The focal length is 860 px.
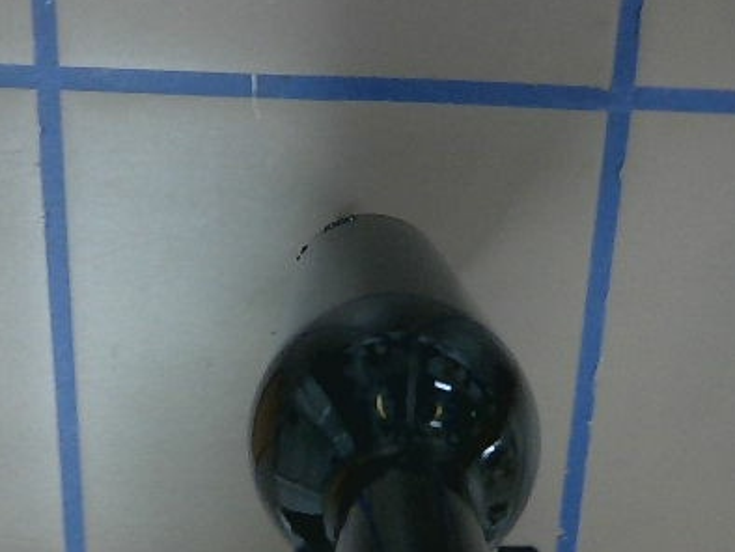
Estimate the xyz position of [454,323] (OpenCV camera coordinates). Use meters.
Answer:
(0.021, 0.012, 0.209)

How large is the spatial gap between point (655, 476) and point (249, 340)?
205 millimetres

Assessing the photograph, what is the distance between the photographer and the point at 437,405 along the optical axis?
0.190m

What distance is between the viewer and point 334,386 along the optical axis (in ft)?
0.640

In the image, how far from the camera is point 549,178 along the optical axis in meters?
0.376

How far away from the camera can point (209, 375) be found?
15.74 inches

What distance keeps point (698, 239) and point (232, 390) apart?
22.1 cm

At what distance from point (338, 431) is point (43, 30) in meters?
0.253

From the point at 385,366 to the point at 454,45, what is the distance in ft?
0.678

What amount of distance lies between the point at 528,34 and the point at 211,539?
0.279m

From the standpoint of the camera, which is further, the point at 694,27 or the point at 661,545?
the point at 661,545

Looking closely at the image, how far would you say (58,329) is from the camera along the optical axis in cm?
39.3

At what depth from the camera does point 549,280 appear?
1.274ft

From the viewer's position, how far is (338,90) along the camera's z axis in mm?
365

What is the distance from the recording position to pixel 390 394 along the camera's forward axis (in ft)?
0.623

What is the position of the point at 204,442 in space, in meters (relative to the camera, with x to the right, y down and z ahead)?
(-0.078, 0.080, 0.409)

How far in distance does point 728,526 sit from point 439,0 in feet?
0.935

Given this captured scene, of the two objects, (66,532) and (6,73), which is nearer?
(6,73)

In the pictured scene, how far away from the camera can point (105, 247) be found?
0.383 metres

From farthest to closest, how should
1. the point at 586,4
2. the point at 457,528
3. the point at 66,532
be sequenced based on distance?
the point at 66,532 → the point at 586,4 → the point at 457,528

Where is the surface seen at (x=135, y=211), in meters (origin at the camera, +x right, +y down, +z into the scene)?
(-0.102, -0.028, 0.379)

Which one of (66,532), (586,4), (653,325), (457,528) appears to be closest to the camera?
(457,528)

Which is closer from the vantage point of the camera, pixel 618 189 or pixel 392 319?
pixel 392 319
